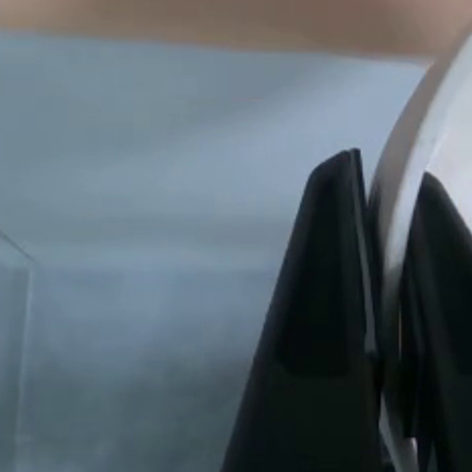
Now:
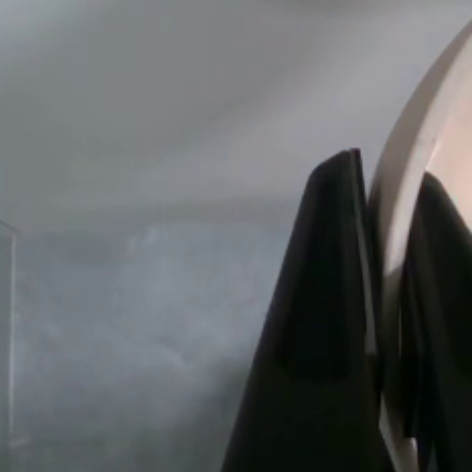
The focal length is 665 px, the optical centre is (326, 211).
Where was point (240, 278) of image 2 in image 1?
[229, 293]
